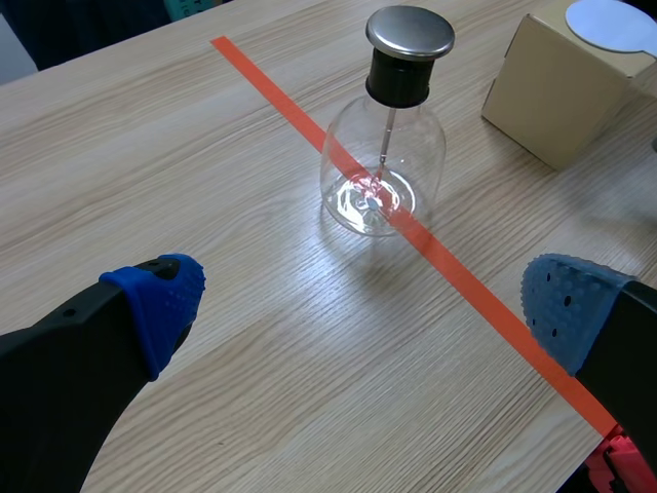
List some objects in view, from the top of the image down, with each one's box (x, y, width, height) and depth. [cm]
- beige cardboard box: [482, 0, 175, 169], 33.1 cm
- white round disc: [566, 0, 91, 52], 30.8 cm
- clear glass bottle: [320, 6, 135, 230], 26.9 cm
- red plastic object: [210, 36, 406, 401], 29.6 cm
- red plastic object: [585, 428, 72, 65], 24.2 cm

